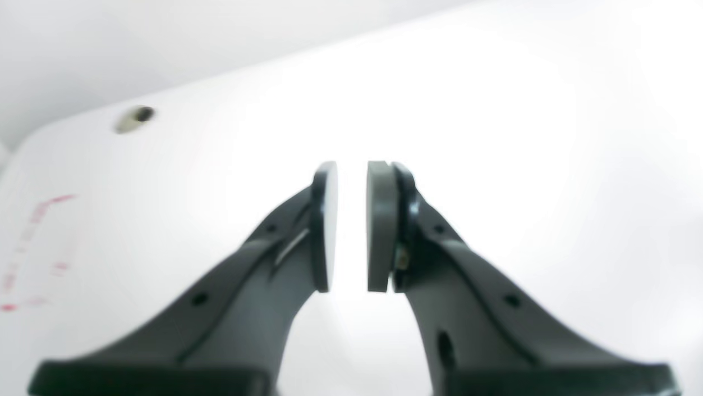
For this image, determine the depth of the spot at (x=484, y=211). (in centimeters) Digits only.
25
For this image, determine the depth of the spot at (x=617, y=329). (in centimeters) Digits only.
17
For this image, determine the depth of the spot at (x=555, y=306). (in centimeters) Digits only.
19
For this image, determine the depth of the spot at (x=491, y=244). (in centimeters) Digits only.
23
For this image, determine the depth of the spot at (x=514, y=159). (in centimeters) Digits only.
27
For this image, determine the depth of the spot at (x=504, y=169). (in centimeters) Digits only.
27
